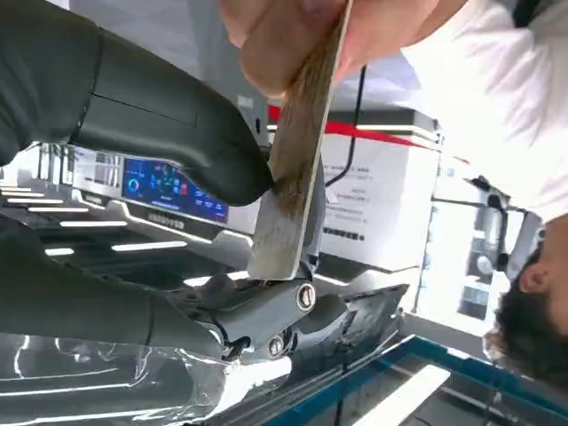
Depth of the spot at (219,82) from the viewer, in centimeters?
112.7 centimeters
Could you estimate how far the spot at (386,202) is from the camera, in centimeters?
530.9 centimeters
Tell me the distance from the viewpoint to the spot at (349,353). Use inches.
132.7 inches
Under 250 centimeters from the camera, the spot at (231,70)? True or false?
True
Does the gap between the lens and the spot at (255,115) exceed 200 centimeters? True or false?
False
